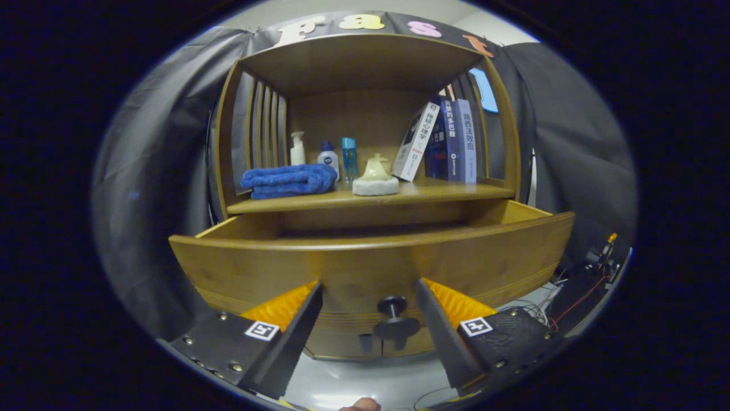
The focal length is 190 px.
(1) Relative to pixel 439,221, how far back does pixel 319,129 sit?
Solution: 110 millimetres
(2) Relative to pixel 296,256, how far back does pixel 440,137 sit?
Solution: 293 millimetres
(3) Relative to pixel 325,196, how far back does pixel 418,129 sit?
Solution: 97 millimetres
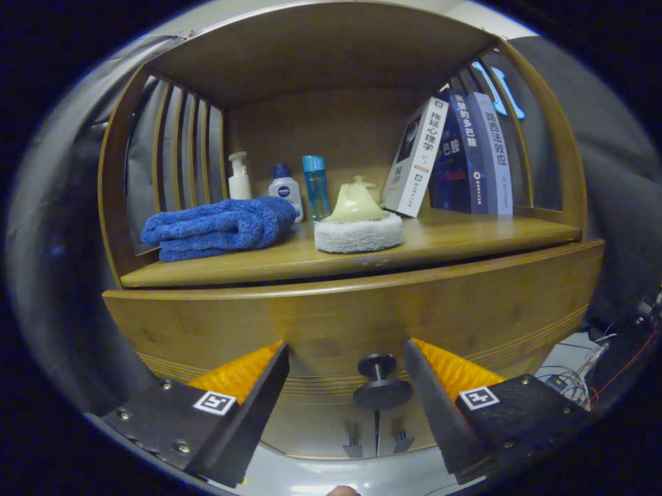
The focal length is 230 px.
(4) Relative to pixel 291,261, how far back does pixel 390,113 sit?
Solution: 273 millimetres
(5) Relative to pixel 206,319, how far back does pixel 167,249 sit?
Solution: 78 millimetres
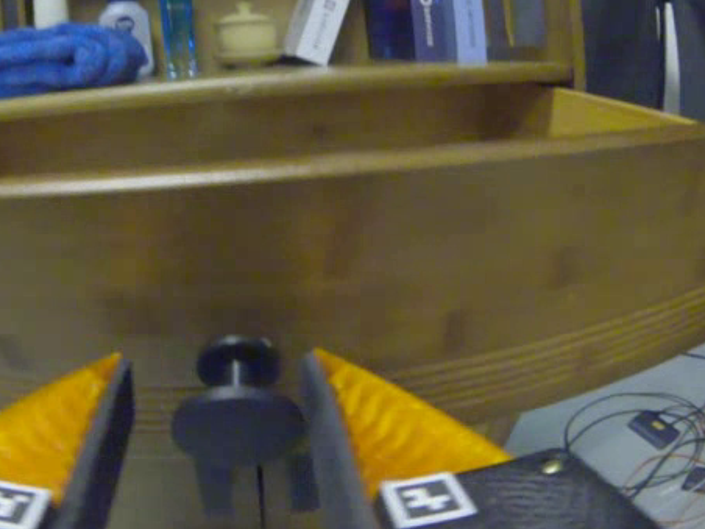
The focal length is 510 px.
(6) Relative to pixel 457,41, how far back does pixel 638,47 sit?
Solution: 434 millimetres
